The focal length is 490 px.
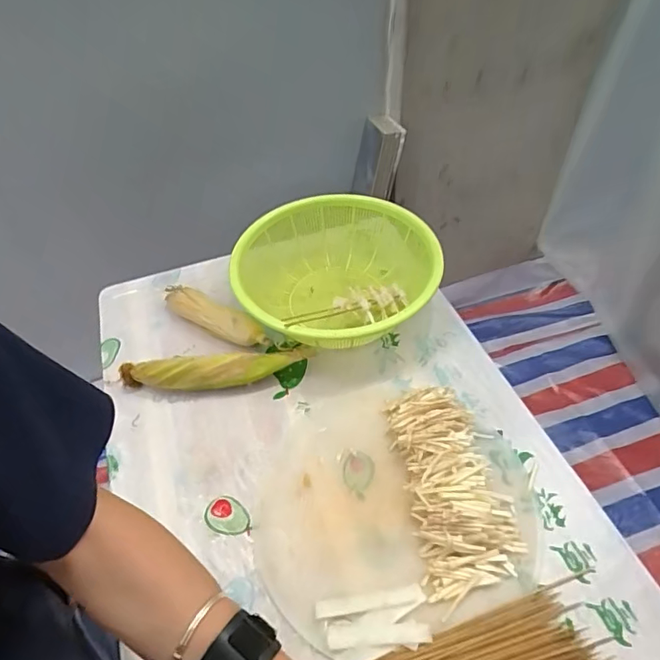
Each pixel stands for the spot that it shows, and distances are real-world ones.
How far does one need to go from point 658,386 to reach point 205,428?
1.391 meters

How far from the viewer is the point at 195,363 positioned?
0.696 meters

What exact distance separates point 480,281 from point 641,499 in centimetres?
86.1

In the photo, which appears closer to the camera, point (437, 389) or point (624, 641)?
point (624, 641)

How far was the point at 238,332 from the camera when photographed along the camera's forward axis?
2.479 ft

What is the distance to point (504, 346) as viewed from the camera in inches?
67.04

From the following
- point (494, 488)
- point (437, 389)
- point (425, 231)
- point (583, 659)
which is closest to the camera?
point (583, 659)

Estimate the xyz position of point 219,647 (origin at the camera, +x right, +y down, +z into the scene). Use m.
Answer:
(-0.068, 0.196, 0.302)

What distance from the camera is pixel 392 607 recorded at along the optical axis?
537mm

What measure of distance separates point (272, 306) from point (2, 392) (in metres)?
0.551

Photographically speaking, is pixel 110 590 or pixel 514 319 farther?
pixel 514 319

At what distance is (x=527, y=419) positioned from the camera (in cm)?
68.7

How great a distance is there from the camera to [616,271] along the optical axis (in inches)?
64.22

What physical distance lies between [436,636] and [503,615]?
0.077m

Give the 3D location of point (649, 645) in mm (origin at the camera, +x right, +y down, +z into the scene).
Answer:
(332, 328, 510)

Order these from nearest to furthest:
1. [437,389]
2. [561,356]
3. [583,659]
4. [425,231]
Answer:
1. [583,659]
2. [437,389]
3. [425,231]
4. [561,356]

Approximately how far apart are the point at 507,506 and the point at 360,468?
0.187 m

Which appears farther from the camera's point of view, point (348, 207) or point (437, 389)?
point (348, 207)

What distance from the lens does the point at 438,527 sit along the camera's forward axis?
1.863 ft

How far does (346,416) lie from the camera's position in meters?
0.693

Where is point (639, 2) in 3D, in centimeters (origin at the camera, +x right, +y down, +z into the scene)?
(100.4, -106.5, 159.5)

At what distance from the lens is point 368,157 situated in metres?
1.281

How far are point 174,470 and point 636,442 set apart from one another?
4.278ft
